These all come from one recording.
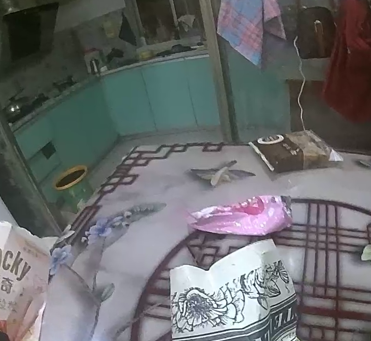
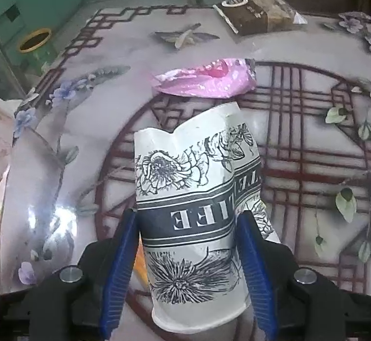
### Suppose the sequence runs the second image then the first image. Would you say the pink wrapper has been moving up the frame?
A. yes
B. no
B.

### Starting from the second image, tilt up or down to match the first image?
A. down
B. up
B.

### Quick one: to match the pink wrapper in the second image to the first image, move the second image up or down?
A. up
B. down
B.

